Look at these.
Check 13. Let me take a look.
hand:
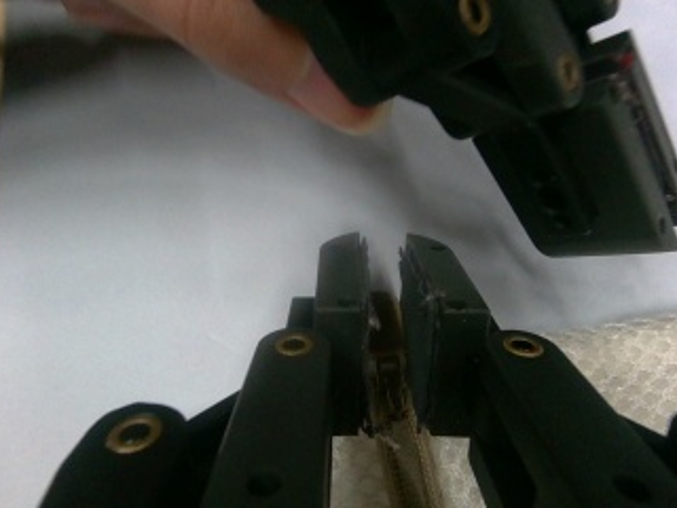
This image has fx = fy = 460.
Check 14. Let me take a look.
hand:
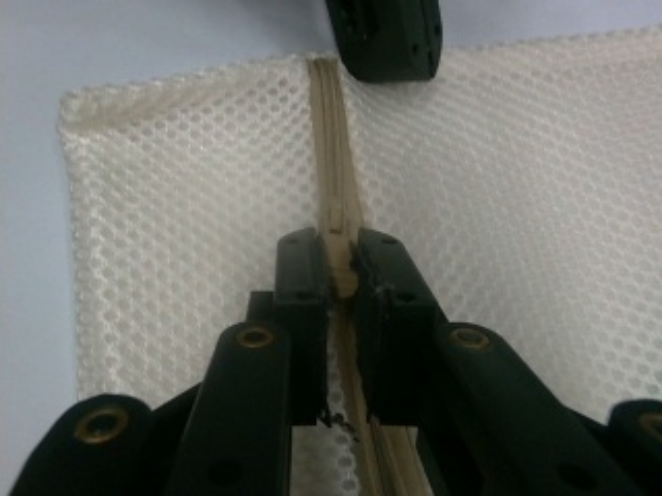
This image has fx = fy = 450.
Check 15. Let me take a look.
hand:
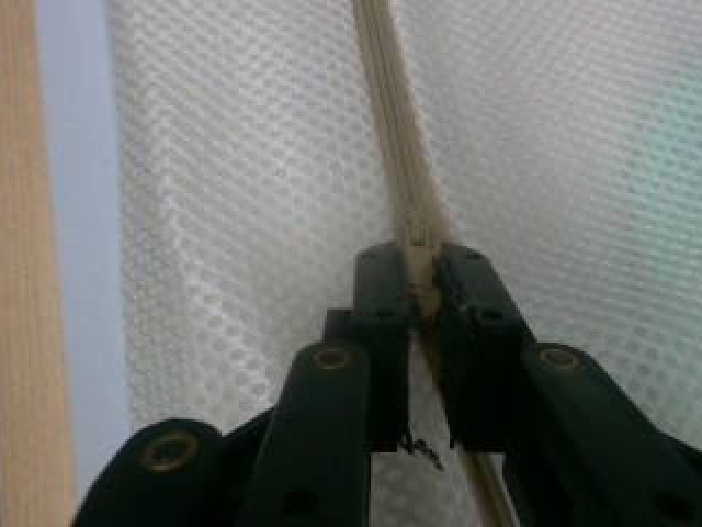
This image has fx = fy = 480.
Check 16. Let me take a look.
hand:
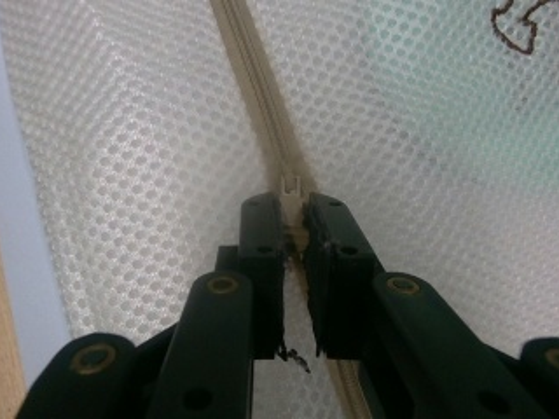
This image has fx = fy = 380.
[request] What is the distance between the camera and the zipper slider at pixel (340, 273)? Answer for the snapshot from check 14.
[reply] 9.5 centimeters
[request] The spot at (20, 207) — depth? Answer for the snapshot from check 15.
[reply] 14.2 centimeters
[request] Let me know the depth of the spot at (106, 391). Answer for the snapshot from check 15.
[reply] 12.7 centimeters
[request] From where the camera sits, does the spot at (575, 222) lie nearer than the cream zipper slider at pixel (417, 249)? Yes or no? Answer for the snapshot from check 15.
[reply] no
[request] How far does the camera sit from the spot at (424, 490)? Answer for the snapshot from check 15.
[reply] 9.0 centimeters
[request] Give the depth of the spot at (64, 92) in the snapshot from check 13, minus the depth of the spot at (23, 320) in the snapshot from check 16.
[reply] 2.2 centimeters
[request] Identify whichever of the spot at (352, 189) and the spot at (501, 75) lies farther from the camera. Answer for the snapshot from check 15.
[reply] the spot at (501, 75)
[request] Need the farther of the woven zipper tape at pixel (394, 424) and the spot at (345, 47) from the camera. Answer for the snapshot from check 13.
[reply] the woven zipper tape at pixel (394, 424)
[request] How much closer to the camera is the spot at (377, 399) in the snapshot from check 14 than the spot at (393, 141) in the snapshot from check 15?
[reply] 5.3 centimeters
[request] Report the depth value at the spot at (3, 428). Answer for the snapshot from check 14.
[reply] 10.1 centimeters
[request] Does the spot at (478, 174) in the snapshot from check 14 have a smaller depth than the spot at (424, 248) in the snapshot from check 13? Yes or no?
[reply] no
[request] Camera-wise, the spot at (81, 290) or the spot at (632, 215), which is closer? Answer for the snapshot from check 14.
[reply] the spot at (81, 290)
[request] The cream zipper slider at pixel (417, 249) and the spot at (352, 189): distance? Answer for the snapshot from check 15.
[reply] 2.6 centimeters
